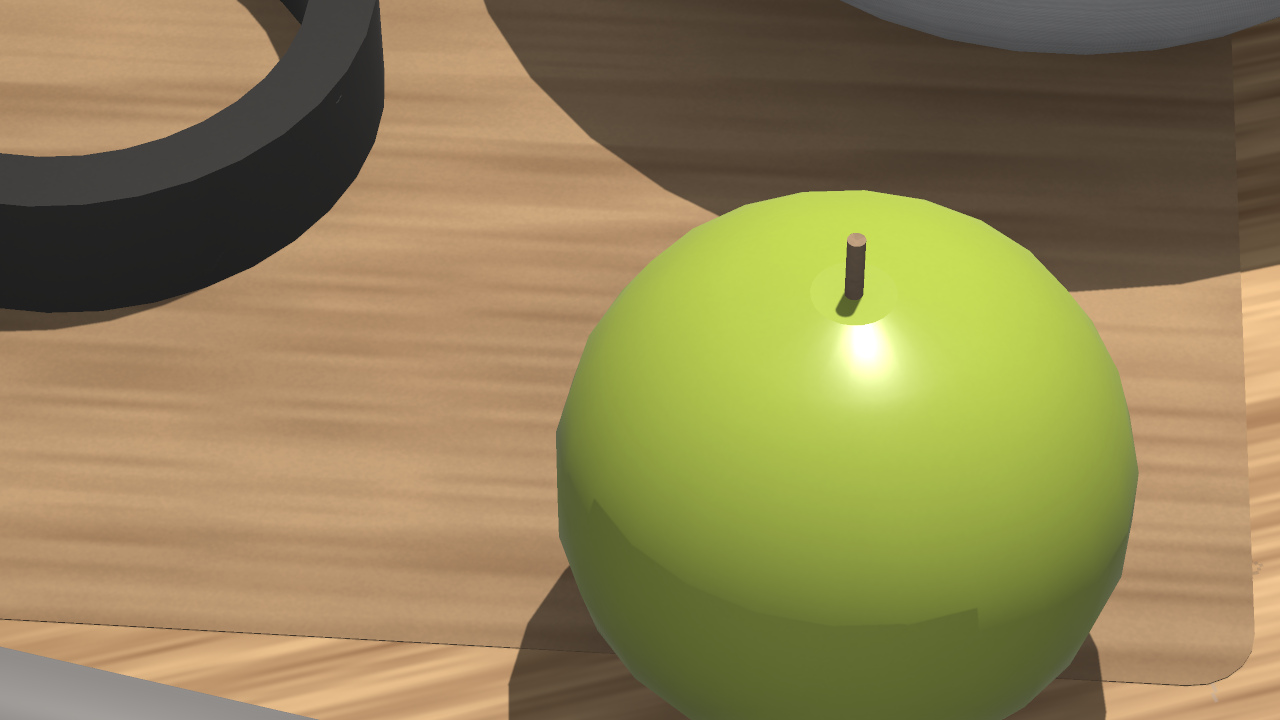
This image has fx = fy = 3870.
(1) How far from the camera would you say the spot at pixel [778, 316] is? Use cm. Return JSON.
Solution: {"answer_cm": 51}
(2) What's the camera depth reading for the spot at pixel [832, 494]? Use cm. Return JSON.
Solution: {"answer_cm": 50}
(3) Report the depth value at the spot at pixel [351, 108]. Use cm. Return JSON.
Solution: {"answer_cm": 62}
